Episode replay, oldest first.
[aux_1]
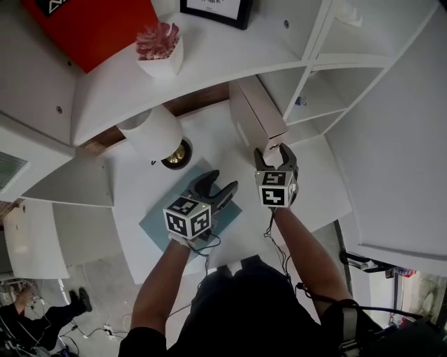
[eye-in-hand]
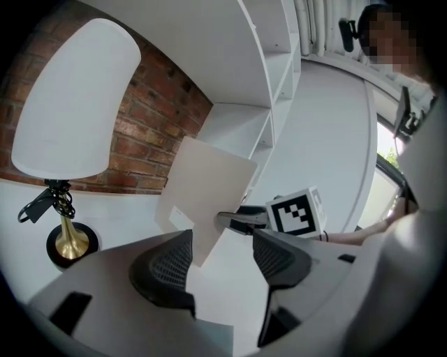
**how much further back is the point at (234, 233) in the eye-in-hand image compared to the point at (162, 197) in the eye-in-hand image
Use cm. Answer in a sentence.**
Depth-wise, the point at (234, 233) in the eye-in-hand image exceeds the point at (162, 197) in the eye-in-hand image by 18.3 cm.

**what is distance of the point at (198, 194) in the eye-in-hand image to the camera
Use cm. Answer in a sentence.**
The distance from the camera to the point at (198, 194) in the eye-in-hand image is 26.2 cm.

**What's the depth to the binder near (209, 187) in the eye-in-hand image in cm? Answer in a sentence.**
The camera's distance to the binder near (209, 187) in the eye-in-hand image comes out to 24.9 cm.

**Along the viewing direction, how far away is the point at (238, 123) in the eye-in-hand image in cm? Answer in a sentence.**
The camera depth at the point at (238, 123) in the eye-in-hand image is 30.8 cm.

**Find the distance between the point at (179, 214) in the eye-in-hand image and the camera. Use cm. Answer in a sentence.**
The z-distance from the camera to the point at (179, 214) in the eye-in-hand image is 28.6 cm.

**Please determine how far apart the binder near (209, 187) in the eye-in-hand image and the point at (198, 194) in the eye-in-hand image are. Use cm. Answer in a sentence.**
Measured in 3D, the distance from the binder near (209, 187) in the eye-in-hand image to the point at (198, 194) in the eye-in-hand image is 3.7 cm.

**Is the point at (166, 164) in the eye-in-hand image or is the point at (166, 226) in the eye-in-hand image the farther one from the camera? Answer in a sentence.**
Of the point at (166, 164) in the eye-in-hand image and the point at (166, 226) in the eye-in-hand image, the one with the larger depth is the point at (166, 164) in the eye-in-hand image.

